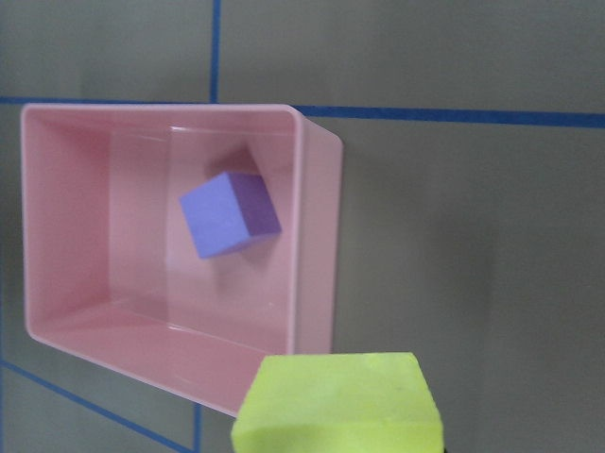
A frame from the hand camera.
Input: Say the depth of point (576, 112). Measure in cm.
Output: 31.5 cm.
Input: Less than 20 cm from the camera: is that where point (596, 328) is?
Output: Nope.
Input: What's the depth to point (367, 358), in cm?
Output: 12.3 cm.
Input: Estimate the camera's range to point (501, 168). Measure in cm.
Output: 34.0 cm.
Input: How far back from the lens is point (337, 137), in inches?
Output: 15.2 in.
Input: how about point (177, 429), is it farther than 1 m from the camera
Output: Nope.
